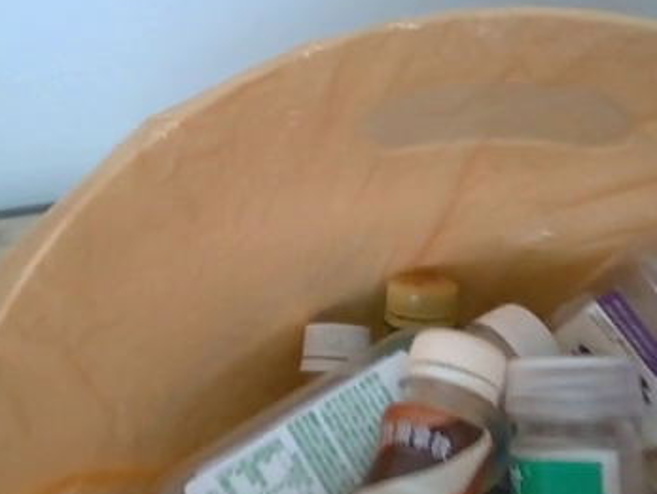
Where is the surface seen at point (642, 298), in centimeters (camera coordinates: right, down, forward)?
(9.2, 1.5, 22.2)

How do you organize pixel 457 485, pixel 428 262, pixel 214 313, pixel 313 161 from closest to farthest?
pixel 457 485, pixel 313 161, pixel 214 313, pixel 428 262

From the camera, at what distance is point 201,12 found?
1.621 ft

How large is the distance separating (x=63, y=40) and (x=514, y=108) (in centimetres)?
38.4

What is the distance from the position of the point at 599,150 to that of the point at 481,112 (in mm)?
39

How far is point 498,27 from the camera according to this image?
21.9cm

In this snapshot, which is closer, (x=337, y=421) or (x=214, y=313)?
(x=337, y=421)

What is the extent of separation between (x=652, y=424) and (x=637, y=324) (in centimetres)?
5.0

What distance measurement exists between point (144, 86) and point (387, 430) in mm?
402

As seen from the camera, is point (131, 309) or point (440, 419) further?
point (131, 309)

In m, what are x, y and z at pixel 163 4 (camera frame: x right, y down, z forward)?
(-0.107, -0.155, 0.492)

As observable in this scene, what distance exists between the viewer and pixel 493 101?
24.5cm

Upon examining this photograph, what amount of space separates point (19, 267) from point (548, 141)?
0.173 meters

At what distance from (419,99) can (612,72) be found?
0.059 meters

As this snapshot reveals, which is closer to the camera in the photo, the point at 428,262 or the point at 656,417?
the point at 656,417

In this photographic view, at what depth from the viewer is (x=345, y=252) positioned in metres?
0.309

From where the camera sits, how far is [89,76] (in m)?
0.556

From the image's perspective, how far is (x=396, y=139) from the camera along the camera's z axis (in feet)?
0.874

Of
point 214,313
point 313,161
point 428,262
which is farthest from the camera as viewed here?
point 428,262

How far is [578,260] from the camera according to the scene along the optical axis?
0.945ft

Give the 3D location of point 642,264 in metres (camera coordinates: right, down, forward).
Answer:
(0.094, 0.006, 0.230)

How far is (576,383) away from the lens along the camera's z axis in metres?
0.223

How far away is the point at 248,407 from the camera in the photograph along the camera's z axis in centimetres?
33.3
